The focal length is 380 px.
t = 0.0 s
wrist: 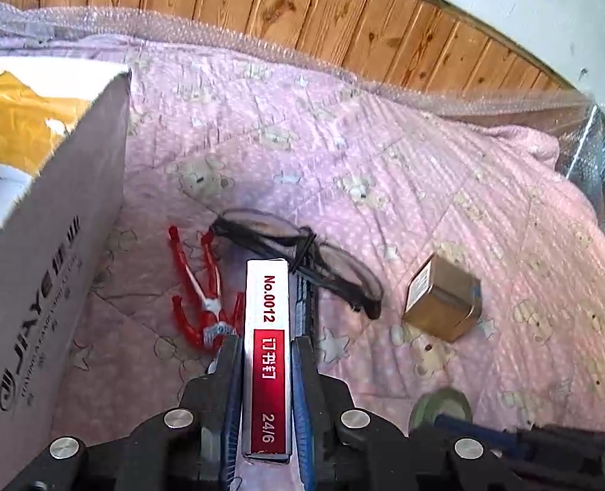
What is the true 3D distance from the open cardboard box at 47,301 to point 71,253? The direct distance between the open cardboard box at 47,301 and point 71,253 works out to 3.3 cm.
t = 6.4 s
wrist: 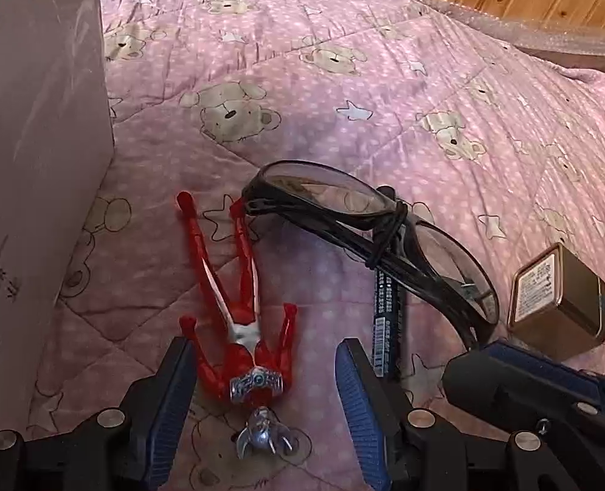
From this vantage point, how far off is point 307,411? Measured from the camera, point 307,411 is 14.7 cm away.
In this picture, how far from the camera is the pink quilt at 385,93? From the lens, the pink quilt at 385,93 is about 28.5 cm away.
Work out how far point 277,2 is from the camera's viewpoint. By my estimate, point 277,2 is 34.2 cm from the camera.
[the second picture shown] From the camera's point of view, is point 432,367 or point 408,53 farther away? Comparing point 408,53 with point 432,367, the object at greater depth is point 408,53.
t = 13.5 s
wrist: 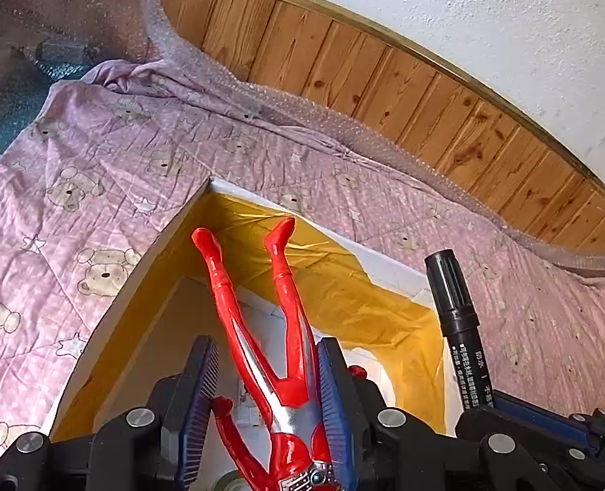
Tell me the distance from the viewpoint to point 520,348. Point 520,348 appears at a camera distance of 48.3 cm.
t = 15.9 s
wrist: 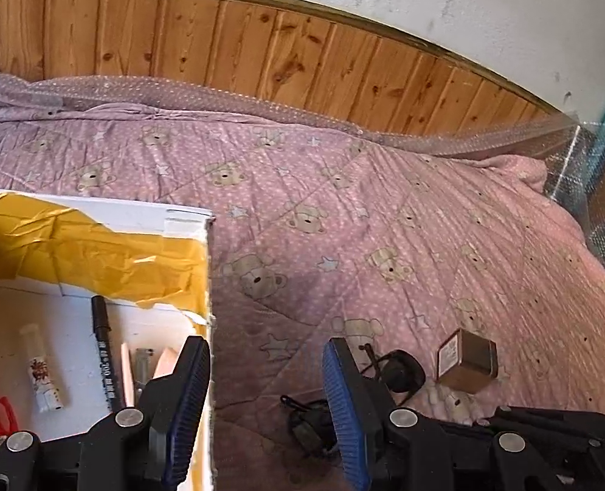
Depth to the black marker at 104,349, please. Measured from the camera, the black marker at 104,349 is 26.0 cm away.
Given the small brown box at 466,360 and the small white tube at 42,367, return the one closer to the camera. In this photo, of the small brown box at 466,360 and the small white tube at 42,367, the one closer to the camera is the small white tube.
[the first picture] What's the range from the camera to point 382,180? The image puts point 382,180 at a depth of 44.0 cm.
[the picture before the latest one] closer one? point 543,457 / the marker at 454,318 Of point 543,457 and the marker at 454,318, the lower depth value goes to point 543,457.
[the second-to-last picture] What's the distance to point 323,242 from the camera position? The camera depth at point 323,242 is 28.0 cm.
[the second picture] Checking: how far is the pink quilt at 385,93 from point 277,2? The estimated distance from point 277,2 to the pink quilt at 385,93 is 17.5 cm.
